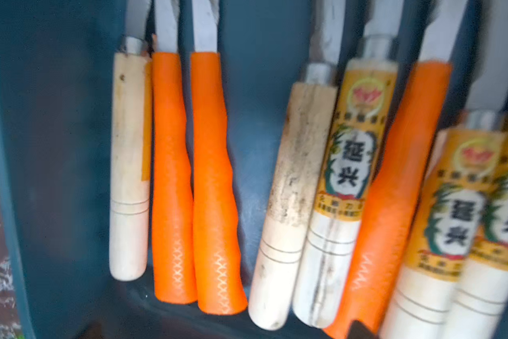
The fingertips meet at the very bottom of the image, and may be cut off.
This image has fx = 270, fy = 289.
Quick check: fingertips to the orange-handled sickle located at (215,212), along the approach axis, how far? approx. 0.071 m
